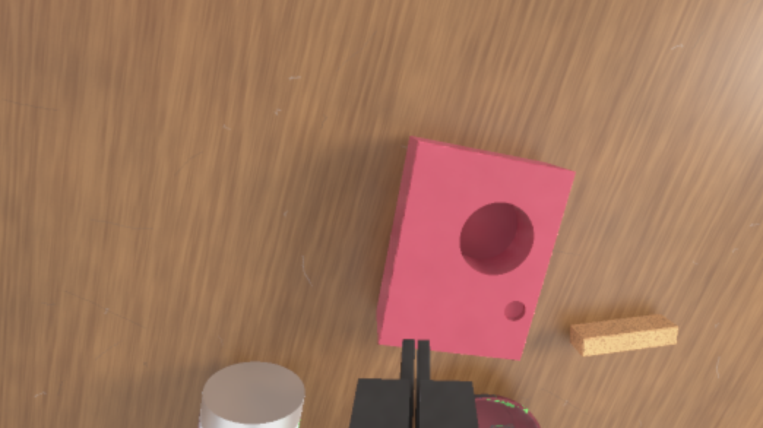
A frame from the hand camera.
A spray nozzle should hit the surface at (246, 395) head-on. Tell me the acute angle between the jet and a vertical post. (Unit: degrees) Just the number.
90
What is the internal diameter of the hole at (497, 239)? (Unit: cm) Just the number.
4.0
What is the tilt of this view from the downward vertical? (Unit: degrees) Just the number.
14
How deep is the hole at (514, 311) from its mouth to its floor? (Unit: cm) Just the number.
0.4
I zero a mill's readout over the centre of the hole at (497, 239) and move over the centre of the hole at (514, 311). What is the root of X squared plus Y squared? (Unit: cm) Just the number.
4.3
